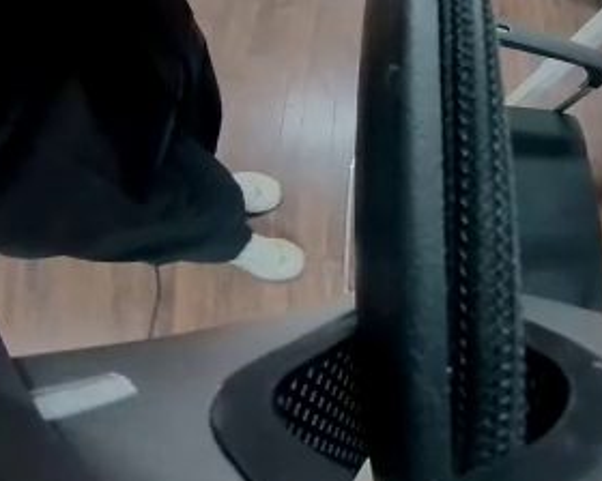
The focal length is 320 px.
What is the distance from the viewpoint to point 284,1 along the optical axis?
1049 millimetres

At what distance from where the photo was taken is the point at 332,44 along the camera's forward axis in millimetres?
1034

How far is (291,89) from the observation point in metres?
1.04

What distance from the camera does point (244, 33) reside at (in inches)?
41.51

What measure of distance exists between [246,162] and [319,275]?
0.41 m

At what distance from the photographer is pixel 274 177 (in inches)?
40.95

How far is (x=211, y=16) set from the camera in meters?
1.06

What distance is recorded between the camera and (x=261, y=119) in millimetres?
1043

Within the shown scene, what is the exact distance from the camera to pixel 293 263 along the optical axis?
3.276ft

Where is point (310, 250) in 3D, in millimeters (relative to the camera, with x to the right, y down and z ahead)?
(28, 29, 1026)

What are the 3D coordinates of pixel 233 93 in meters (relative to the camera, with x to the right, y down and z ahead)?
(-0.249, -0.466, 1.051)

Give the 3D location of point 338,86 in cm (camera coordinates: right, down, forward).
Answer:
(10.4, -51.3, 103.0)

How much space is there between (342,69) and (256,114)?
336 mm

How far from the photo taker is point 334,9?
1.04 metres
